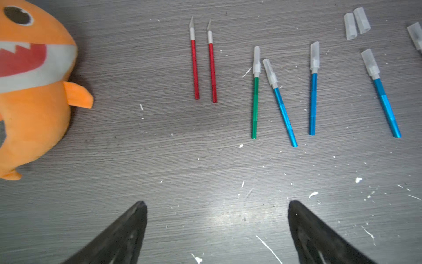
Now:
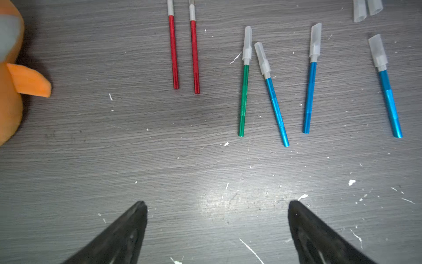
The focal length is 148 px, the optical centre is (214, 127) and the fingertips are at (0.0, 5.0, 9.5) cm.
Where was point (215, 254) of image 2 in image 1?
[233, 250]
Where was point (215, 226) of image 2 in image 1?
[233, 223]
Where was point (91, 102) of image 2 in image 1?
[125, 112]
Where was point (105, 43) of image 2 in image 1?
[138, 63]
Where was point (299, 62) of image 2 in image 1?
[302, 74]
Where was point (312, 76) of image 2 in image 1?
[314, 86]
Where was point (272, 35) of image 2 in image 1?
[277, 53]
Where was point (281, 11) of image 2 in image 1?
[283, 33]
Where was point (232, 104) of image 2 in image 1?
[245, 111]
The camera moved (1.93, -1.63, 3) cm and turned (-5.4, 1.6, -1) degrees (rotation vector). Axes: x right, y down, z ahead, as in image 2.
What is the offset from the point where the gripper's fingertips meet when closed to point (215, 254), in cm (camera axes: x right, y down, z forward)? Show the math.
In image 1: (233, 250)
Lens distortion: small
Corrected for the turn = (233, 250) rotated by (5.4, -1.6, 1) degrees = (226, 228)
Disparity in y = 228 - 254 = -26 px
Pixels from centre = 228 - 127 = 101 px
Depth = (focal length × move down - pixels from centre × move ahead) / disparity = (148 × (-1.63) - 101 × 3) / (-26) = (-241.24 - 303) / (-26) = -544.24 / (-26) = 20.9 cm
Right of the camera ≈ 0.0 cm
Down from the camera ≈ 16.9 cm
Offset = (right, down, depth) - fingertips = (0.0, 16.9, 20.9) - (0.0, 5.0, 9.5) = (0.0, 11.9, 11.4) cm
Would closing now pinch that exact spot? no
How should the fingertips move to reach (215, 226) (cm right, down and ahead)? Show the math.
In image 1: (233, 223)
Lens distortion: small
Corrected for the turn = (233, 223) rotated by (5.4, -1.6, 1) degrees = (226, 204)
Disparity in y = 204 - 226 = -22 px
Pixels from centre = 204 - 127 = 77 px
Depth = (focal length × move down - pixels from centre × move ahead) / disparity = (148 × (-1.63) - 77 × 3) / (-22) = (-241.24 - 231) / (-22) = -472.24 / (-22) = 21.5 cm
Right of the camera ≈ 0.1 cm
Down from the camera ≈ 13.5 cm
Offset = (right, down, depth) - fingertips = (0.1, 13.5, 21.5) - (0.0, 5.0, 9.5) = (0.1, 8.5, 12.0) cm
Would closing now pinch that exact spot? no
